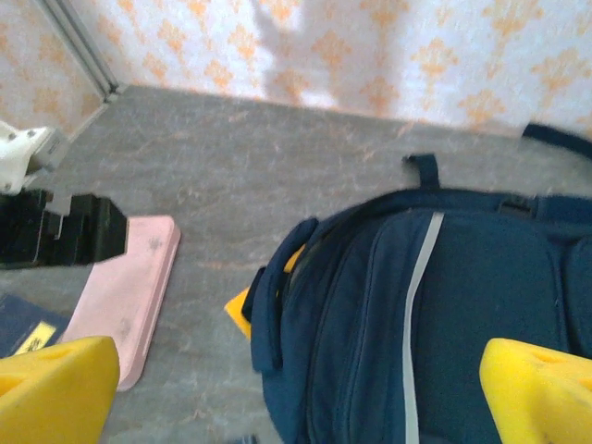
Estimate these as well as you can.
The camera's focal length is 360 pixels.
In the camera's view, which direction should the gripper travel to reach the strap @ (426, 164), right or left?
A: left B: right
B: right
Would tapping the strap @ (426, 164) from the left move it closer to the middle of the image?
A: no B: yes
A: no
